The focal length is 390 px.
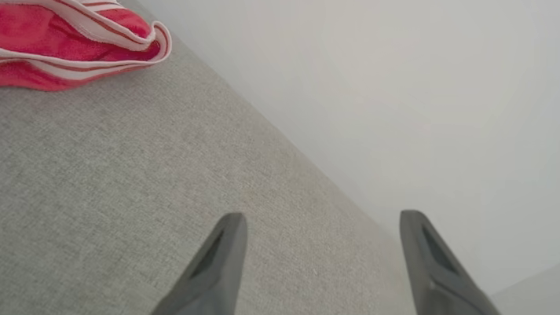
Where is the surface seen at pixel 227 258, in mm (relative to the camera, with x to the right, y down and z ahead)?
(-12, 23, 89)

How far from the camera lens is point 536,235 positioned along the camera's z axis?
652 millimetres

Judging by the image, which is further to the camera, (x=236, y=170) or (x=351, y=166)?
(x=351, y=166)

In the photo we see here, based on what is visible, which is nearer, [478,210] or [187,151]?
[187,151]

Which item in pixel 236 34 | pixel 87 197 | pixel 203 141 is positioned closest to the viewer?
pixel 87 197

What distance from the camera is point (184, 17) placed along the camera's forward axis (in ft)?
1.718

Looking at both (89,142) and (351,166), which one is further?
(351,166)

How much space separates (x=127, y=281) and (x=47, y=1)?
0.148 metres

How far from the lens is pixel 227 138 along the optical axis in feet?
1.087

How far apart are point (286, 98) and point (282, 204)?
27.5 centimetres

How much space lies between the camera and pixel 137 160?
0.816 feet

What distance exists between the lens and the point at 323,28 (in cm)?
50.5

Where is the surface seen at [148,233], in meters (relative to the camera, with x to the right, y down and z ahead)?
(-0.071, 0.041, 0.220)

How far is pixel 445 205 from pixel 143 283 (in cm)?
56.2

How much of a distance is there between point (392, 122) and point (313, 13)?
194 millimetres

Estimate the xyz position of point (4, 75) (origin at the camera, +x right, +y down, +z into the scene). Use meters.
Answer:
(-0.139, -0.042, 0.210)

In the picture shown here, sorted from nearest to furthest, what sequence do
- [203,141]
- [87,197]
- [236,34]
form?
[87,197] < [203,141] < [236,34]

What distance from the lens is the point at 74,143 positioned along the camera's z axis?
226 millimetres

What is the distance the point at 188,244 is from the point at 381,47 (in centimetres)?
38.7

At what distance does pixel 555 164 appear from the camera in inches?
22.23

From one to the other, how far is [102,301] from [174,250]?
0.048 meters

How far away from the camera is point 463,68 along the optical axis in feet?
1.650

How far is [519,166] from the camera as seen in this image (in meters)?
0.576
